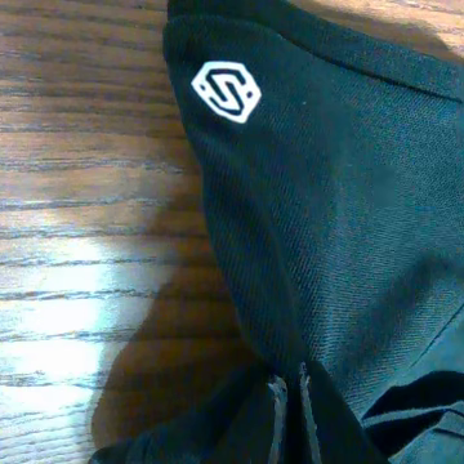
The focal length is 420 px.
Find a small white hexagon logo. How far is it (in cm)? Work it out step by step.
Location: (223, 84)
Endpoints: (204, 64), (252, 111)
Apparent size = √((252 - 204)² + (111 - 64)²) = 67 px
Physical size ≈ 2.0 cm
Depth = focal length · physical size / apparent size = 420 · 2.0 / 67 = 12.5 cm
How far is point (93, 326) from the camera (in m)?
0.144
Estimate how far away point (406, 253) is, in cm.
16.5
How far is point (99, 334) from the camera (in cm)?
14.5
